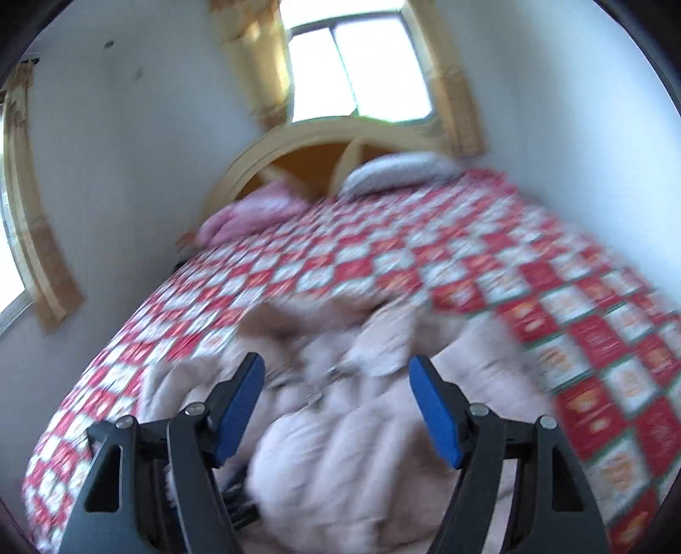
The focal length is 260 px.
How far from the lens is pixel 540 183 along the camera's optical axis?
126.0 cm

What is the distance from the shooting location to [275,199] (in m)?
1.258

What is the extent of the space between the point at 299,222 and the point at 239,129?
3.017 ft

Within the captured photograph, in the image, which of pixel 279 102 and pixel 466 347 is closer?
pixel 466 347

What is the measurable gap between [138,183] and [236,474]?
224.2 centimetres

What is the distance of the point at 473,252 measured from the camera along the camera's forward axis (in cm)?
52.7

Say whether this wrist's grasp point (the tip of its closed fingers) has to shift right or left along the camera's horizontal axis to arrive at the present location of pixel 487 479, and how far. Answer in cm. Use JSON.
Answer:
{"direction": "right", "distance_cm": 3.6}

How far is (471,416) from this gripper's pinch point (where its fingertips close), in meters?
0.076

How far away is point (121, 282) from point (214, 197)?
887 millimetres

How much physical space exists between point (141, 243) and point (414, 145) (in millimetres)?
2066

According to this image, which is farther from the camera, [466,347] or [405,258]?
[405,258]

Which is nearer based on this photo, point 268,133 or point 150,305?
point 150,305

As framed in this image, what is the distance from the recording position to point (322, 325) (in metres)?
0.397

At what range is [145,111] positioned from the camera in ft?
4.057

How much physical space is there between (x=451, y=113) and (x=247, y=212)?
1.324m

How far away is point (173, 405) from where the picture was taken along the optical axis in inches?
9.78

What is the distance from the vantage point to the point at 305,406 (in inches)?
10.72

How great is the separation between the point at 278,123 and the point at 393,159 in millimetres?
780

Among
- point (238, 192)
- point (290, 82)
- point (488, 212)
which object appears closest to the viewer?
point (488, 212)

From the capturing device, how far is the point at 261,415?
0.264 meters

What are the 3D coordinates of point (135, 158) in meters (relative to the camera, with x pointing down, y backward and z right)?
(-1.062, -1.430, -1.593)

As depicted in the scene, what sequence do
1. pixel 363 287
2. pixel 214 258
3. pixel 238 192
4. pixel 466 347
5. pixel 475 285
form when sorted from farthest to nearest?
pixel 238 192
pixel 214 258
pixel 363 287
pixel 475 285
pixel 466 347

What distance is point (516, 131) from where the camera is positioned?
1.220 metres

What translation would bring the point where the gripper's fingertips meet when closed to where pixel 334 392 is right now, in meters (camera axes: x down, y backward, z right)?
(0.078, -0.150, 0.000)

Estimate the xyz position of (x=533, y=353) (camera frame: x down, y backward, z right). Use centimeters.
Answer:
(8.1, -25.9, 26.1)

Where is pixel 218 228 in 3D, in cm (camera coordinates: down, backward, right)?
(-32.9, -125.0, -60.4)

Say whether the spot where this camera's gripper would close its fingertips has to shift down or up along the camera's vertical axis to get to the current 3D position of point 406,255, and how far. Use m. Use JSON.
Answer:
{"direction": "up", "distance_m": 0.119}
